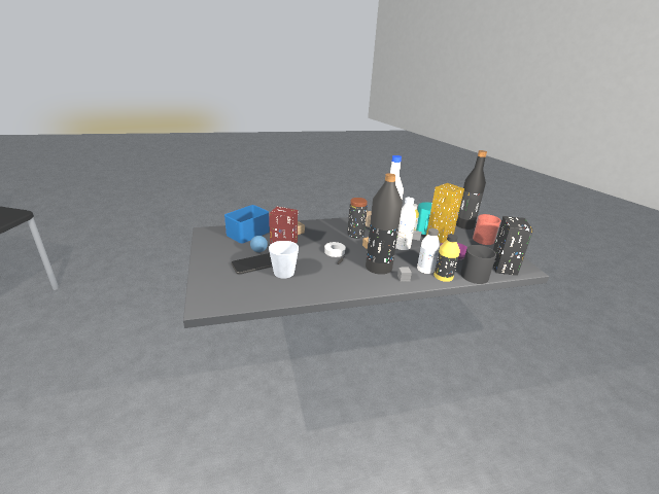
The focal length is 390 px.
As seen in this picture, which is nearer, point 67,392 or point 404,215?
point 404,215

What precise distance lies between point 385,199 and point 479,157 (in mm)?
534

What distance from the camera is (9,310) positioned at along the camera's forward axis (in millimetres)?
1973

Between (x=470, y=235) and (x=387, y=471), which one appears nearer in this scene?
(x=387, y=471)

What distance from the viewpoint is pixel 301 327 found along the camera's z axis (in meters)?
1.961

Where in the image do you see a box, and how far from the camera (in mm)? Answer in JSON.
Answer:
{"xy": [511, 245], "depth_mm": 1204}

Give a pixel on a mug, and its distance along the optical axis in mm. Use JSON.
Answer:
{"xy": [486, 230], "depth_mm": 1400}

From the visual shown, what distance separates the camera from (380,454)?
139.5cm

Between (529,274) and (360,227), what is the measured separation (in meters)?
0.578

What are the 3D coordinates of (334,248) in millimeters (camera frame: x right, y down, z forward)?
(16, 5, 1342)

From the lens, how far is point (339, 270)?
4.038 feet

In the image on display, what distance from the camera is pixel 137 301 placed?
2085 millimetres

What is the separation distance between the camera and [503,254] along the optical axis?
4.012 feet

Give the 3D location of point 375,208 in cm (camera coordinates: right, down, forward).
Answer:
(13.4, -11.3, 113.2)

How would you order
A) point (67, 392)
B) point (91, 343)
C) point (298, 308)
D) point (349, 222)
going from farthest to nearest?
point (91, 343)
point (67, 392)
point (349, 222)
point (298, 308)

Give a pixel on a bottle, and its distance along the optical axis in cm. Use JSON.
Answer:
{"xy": [447, 259], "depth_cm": 116.5}

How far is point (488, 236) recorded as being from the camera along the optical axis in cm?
140.9

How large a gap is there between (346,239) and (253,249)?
1.121 ft

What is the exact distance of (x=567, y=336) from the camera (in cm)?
200.1

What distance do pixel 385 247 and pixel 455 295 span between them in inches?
49.63
